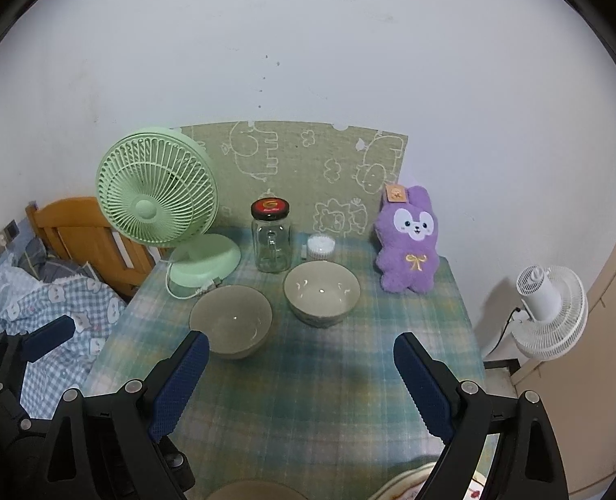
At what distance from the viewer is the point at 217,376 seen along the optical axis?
1.074 feet

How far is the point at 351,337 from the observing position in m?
0.399

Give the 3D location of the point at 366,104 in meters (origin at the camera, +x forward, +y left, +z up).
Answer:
(0.420, -0.114, 0.285)

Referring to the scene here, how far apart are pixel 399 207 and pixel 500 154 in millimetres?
302

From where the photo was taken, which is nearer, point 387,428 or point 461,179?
point 387,428

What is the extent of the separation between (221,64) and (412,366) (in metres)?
0.558

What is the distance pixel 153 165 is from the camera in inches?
10.89

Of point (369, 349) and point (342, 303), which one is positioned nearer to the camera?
point (369, 349)

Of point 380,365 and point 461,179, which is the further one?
point 461,179

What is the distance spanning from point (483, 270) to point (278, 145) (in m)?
0.661

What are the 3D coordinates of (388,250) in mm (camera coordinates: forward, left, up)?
(480, -159, 1)

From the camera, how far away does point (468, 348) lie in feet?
1.227

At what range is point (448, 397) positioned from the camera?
0.207ft

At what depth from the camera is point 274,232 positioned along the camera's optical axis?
0.451m

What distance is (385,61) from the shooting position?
358mm

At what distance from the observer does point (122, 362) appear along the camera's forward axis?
1.031ft

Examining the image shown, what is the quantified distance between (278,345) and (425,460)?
298 millimetres
